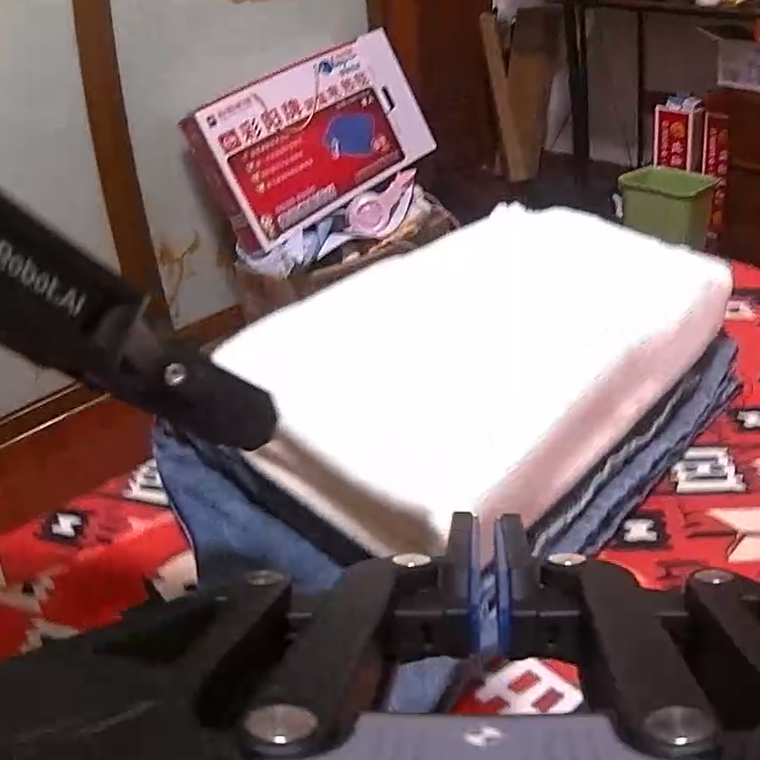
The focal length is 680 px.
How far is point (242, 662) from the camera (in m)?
0.071
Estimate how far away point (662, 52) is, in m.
2.118
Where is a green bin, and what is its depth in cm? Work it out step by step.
Location: (665, 203)
Edges: (621, 194), (709, 213)
Size in the image = sqrt((709 - 621)^2 + (213 - 194)^2) = 90 px
True size: about 24.1 cm
Depth = focal length * true size / size in the image = 680 * 24.1 / 90 = 182.1 cm
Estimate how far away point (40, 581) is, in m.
0.236
